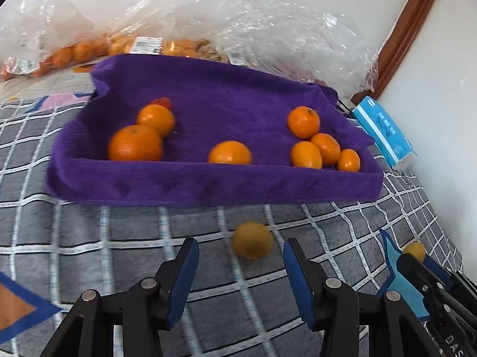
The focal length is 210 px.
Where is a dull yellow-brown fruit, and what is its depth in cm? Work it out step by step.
Location: (254, 239)
Edge pixels: (234, 234), (272, 248)
Apparent size = sqrt((272 - 234)^2 + (248 - 234)^2) = 40 px
Physical size: about 2.7 cm
Distance = focal length * physical size / apparent size = 210 * 2.7 / 40 = 14.2 cm
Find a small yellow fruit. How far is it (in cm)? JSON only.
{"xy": [415, 248], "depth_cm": 12.8}
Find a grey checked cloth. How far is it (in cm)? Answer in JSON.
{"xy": [240, 338], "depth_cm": 10.3}
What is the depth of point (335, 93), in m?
0.343
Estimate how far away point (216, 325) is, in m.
0.105
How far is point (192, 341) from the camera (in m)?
0.094
